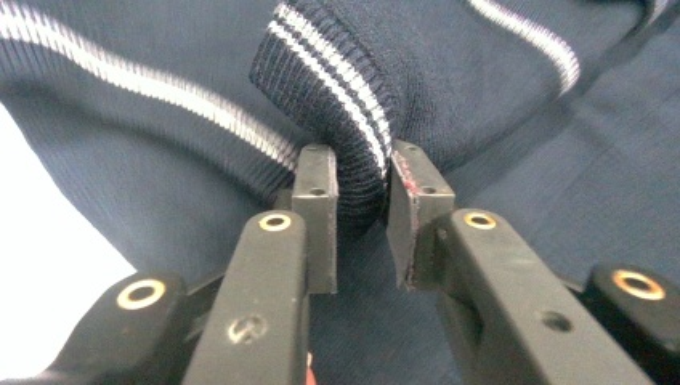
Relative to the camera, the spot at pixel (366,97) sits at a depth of 4.0 in.
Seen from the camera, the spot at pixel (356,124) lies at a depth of 4.0 in.
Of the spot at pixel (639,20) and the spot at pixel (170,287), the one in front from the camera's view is the spot at pixel (170,287).
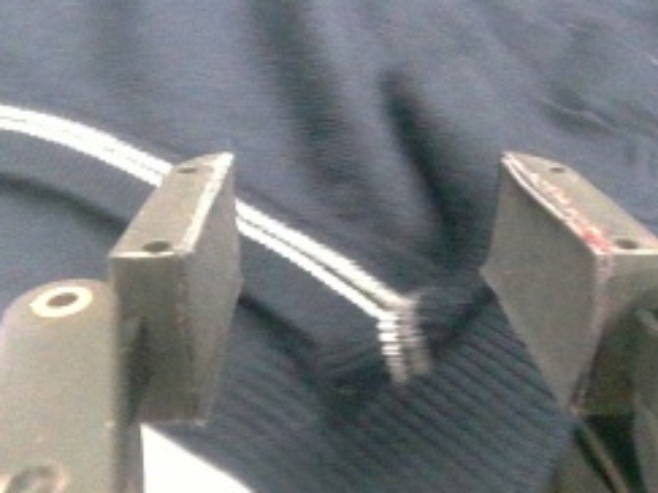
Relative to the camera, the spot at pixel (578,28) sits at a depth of 9.3 in.
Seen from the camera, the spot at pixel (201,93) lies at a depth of 7.5 in.
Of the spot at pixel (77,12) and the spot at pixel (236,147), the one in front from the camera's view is the spot at pixel (236,147).
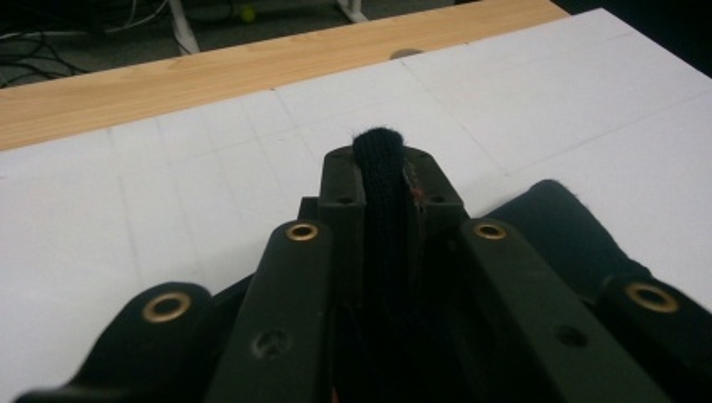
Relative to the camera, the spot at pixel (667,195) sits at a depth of 10.5 in.
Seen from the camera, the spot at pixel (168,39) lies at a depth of 55.9 in.
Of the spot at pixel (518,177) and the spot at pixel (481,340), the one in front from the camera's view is the spot at pixel (481,340).
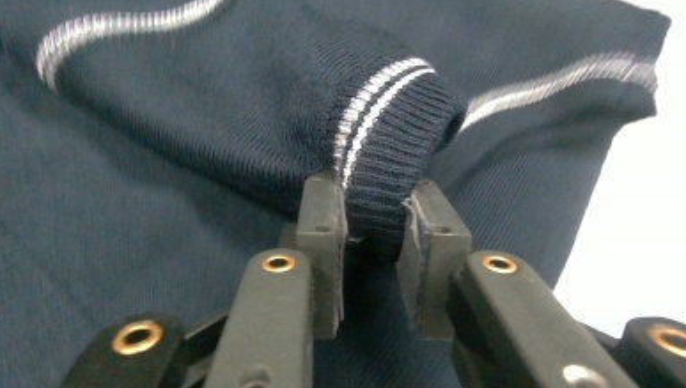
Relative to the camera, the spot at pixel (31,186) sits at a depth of 5.6 in.
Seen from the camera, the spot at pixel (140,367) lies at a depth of 2.0 in.
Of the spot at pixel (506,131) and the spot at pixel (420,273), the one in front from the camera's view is the spot at pixel (420,273).
